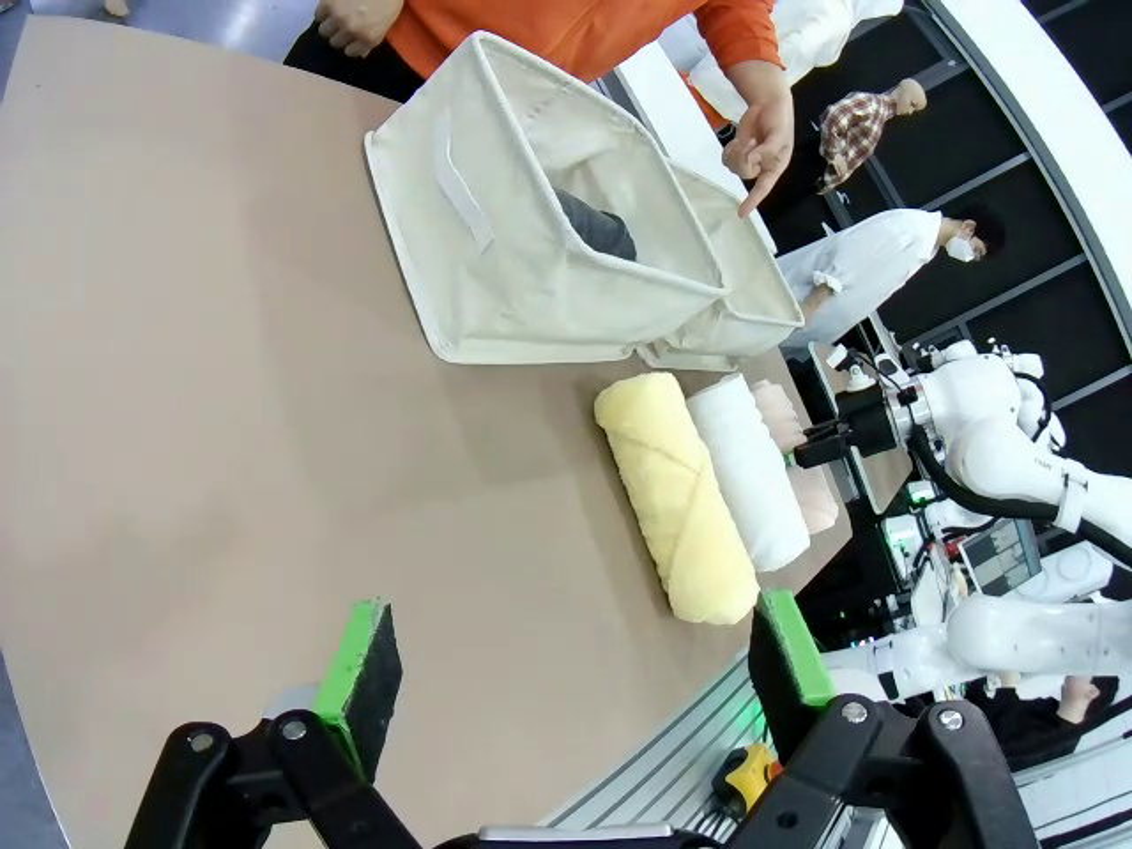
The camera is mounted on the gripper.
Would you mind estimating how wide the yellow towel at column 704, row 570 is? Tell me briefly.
Around 7.2 cm across.
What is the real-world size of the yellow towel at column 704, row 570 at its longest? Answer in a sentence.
It measures roughly 22.0 cm.
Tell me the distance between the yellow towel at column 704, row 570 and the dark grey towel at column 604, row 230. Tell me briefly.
About 31.7 cm, straight-line.
